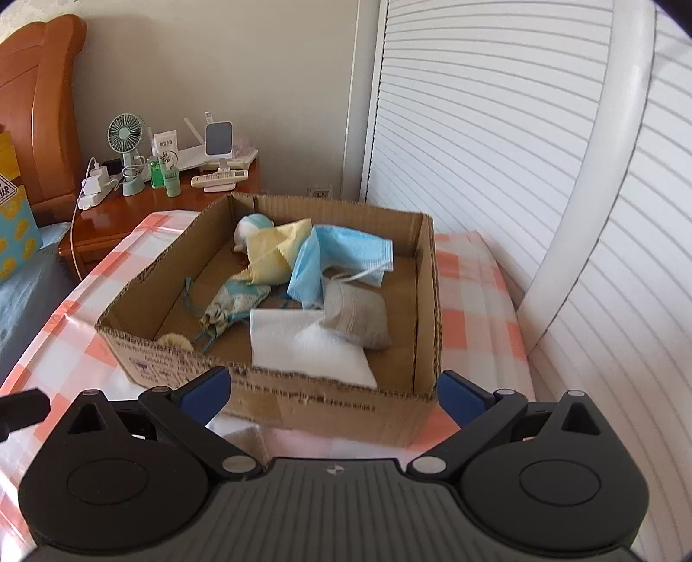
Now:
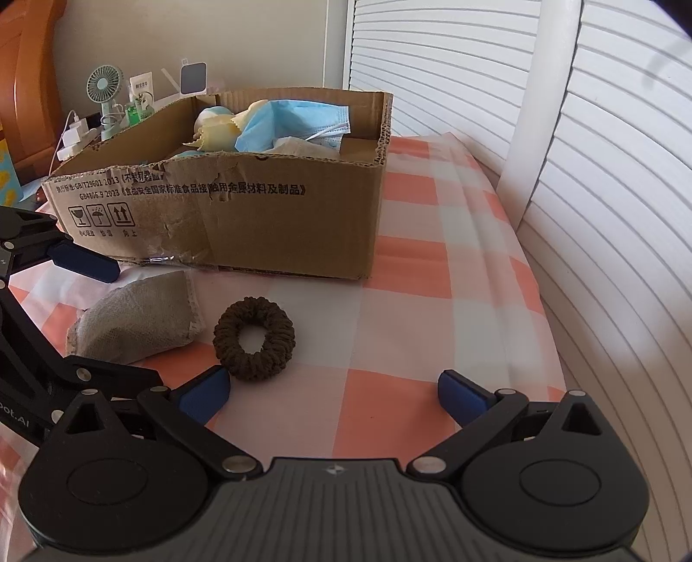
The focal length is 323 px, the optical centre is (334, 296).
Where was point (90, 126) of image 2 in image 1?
[110, 174]
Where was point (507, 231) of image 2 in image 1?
[523, 372]
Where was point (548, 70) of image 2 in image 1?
[585, 214]
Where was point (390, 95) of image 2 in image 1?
[431, 223]
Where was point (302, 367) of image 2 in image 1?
hidden
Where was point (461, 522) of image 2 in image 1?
on the gripper
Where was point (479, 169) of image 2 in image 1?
[503, 287]
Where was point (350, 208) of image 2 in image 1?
[408, 419]
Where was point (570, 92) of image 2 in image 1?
[601, 242]
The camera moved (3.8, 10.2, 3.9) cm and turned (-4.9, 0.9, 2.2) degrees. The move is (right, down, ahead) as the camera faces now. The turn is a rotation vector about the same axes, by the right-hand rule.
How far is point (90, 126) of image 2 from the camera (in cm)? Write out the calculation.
Match in image 1: (110, 174)
Lens distortion: too large to triangulate
Estimated depth ≈ 61.3 cm
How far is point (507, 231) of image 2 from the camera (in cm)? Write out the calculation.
Match in image 1: (523, 372)
Lens distortion: too large to triangulate
Estimated depth ≈ 24.6 cm
